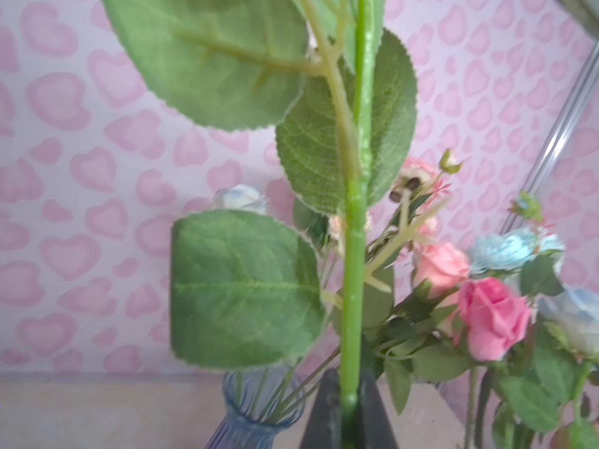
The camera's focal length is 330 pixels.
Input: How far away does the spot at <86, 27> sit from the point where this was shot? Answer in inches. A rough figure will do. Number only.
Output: 18
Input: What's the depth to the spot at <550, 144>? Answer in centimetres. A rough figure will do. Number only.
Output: 76
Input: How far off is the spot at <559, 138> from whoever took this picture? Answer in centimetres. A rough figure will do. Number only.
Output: 74
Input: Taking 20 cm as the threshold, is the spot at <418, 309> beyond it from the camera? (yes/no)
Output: Yes
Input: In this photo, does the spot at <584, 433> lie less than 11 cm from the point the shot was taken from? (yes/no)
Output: No
